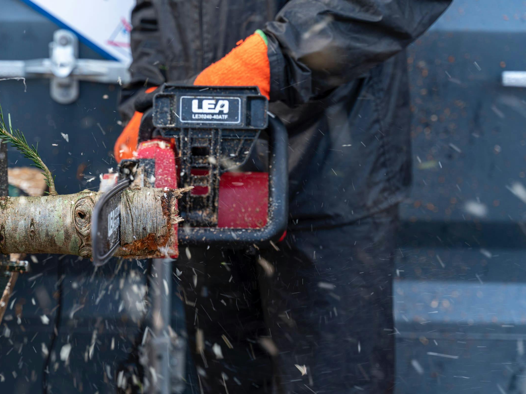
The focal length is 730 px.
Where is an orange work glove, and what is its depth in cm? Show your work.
Location: (217, 75)
Opposite edges: (114, 145), (266, 50)
Span in the image = √((266 - 114)² + (145 - 50)²) = 179 px
Real span ≈ 28.9 cm
Distance from the camera = focal length · real span / span in the image = 730 · 28.9 / 179 = 117.9 cm
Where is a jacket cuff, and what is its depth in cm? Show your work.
Location: (276, 70)
Opposite edges: (268, 33), (279, 100)
Span in the image = √((279 - 268)² + (100 - 33)²) = 68 px
Real span ≈ 10.9 cm
Distance from the camera = focal length · real span / span in the image = 730 · 10.9 / 68 = 117.0 cm
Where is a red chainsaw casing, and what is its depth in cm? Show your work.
Location: (231, 188)
Opposite edges: (138, 149), (267, 212)
Span in the image = √((267 - 138)² + (212 - 149)²) = 144 px
Real span ≈ 21.4 cm
Distance from the camera = focal length · real span / span in the image = 730 · 21.4 / 144 = 108.5 cm
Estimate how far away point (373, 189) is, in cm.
127.3
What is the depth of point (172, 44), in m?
1.345
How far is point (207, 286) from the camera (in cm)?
145.9
